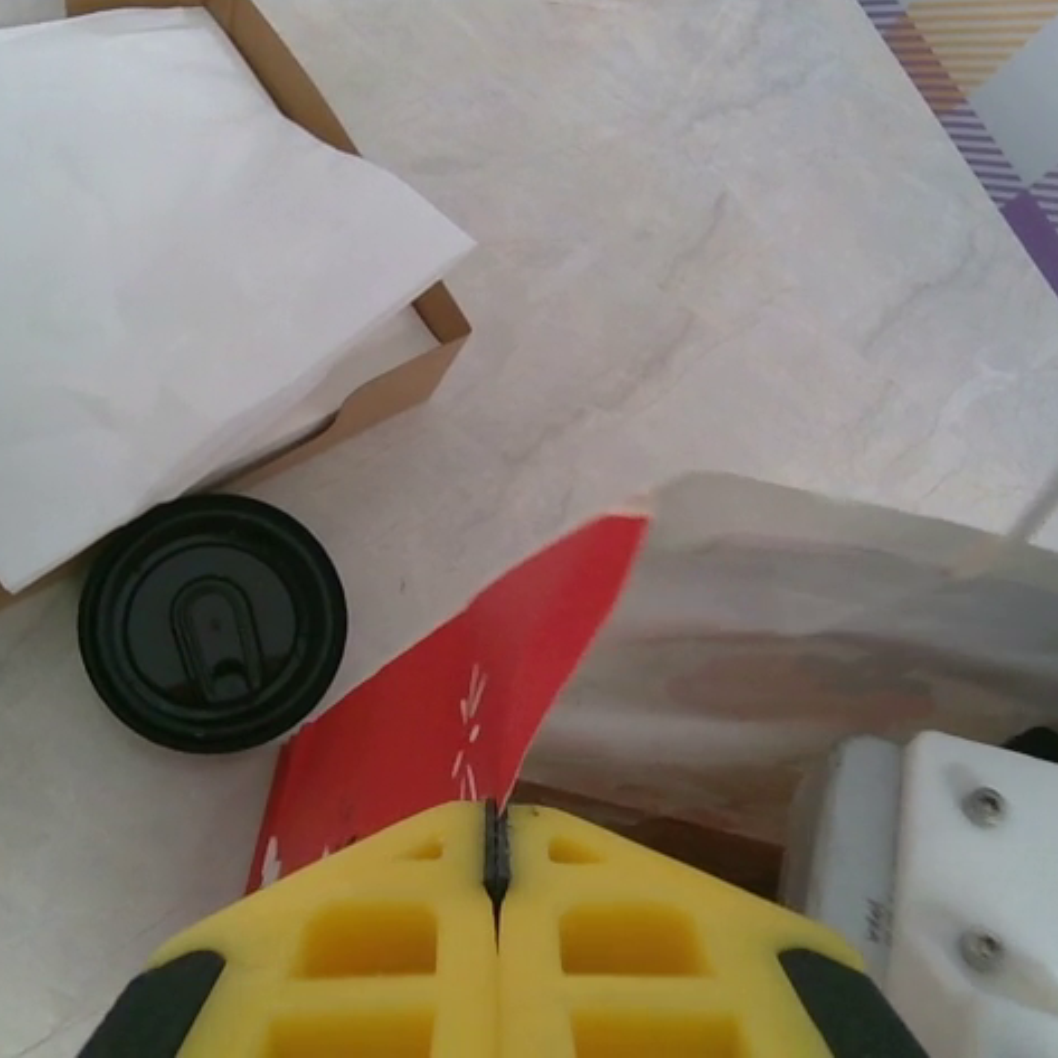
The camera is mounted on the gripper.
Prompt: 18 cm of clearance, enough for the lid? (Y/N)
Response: Y

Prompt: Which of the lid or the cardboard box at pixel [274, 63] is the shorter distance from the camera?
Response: the lid

